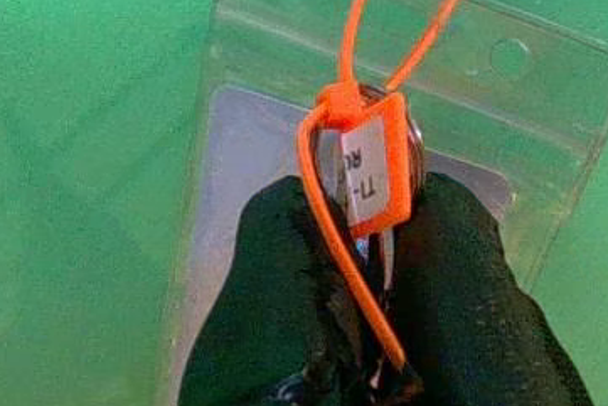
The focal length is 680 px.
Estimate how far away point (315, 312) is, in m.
0.066
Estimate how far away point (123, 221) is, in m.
0.138
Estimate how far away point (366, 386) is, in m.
0.068
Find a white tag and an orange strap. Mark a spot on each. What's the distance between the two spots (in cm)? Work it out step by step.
White tag: at (361, 145), depth ≈ 8.6 cm
Orange strap: at (339, 108), depth ≈ 9.1 cm
Gap across the image ≈ 0.5 cm
Depth gap = 9.1 - 8.6 = 0.5 cm
Total distance = √(gap across the image² + depth gap²) = √(0.5² + 0.5²) = 0.7 cm
